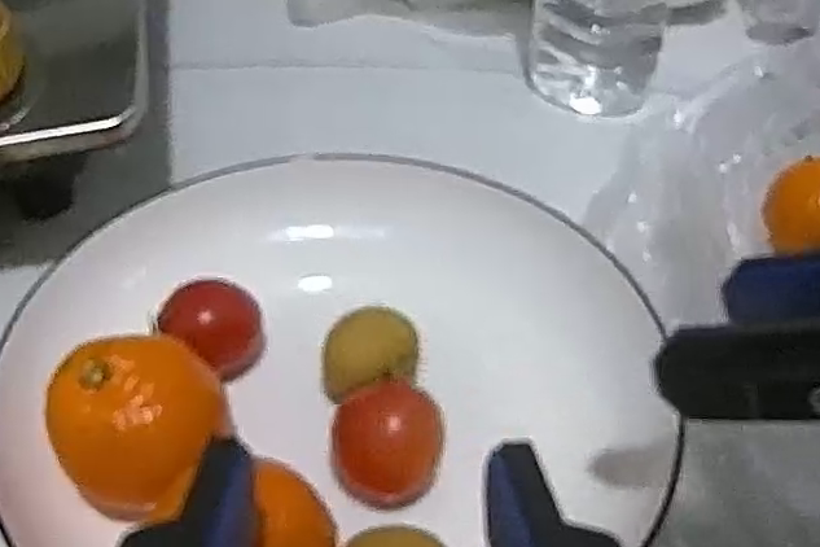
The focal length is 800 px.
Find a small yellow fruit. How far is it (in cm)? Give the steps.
Location: (371, 345)
Endpoints: (322, 363), (417, 336)
Apparent size = sqrt((417 - 322)**2 + (363 - 336)**2) = 99 px
Real size ~ 2.6 cm
Distance = focal length * real size / apparent size = 800 * 2.6 / 99 = 21.0 cm
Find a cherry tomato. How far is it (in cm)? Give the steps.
Location: (213, 315)
Endpoints: (175, 291), (259, 353)
Apparent size = sqrt((259 - 175)**2 + (353 - 291)**2) = 104 px
Real size ~ 2.9 cm
Distance = focal length * real size / apparent size = 800 * 2.9 / 104 = 22.3 cm
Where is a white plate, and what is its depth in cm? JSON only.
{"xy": [536, 338], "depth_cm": 22.8}
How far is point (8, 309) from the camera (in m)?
0.26
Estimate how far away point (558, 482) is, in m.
0.19
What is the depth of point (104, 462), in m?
0.17
